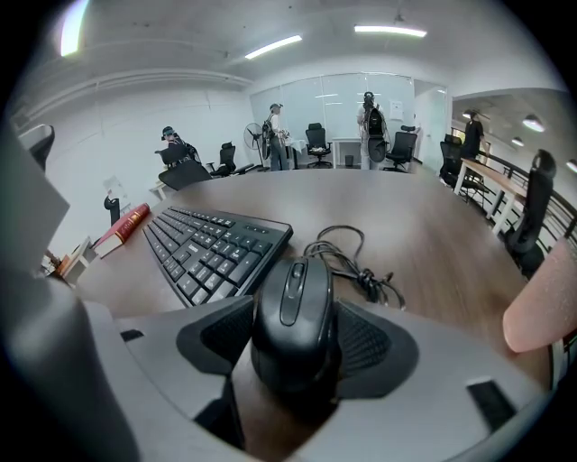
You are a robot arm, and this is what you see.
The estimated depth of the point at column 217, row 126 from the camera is 118 in.
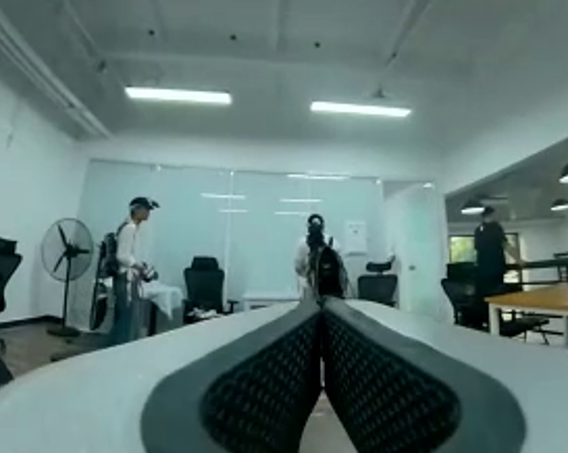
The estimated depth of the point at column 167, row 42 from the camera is 147 in.
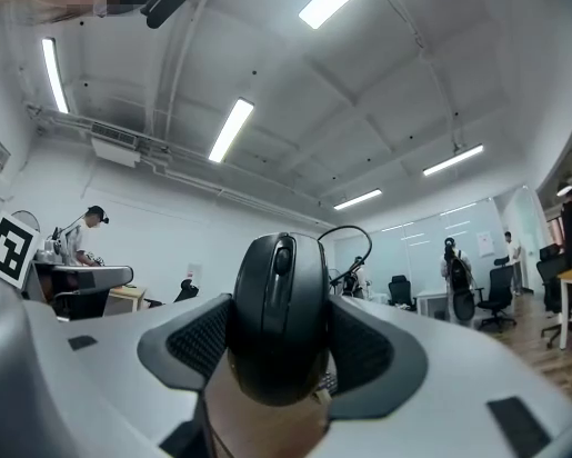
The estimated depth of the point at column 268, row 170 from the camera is 178 in.
